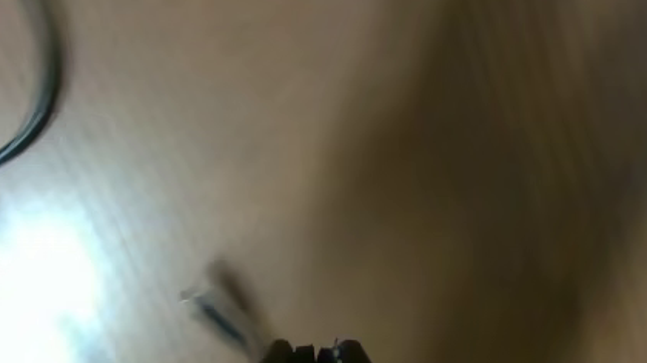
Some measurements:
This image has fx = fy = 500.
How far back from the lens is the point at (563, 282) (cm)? Approx. 23cm
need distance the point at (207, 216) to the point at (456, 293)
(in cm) Approx. 11cm
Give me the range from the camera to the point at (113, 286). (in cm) Approx. 19cm
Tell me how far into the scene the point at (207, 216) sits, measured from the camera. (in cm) Approx. 19cm
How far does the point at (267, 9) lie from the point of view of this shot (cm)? Approx. 19cm
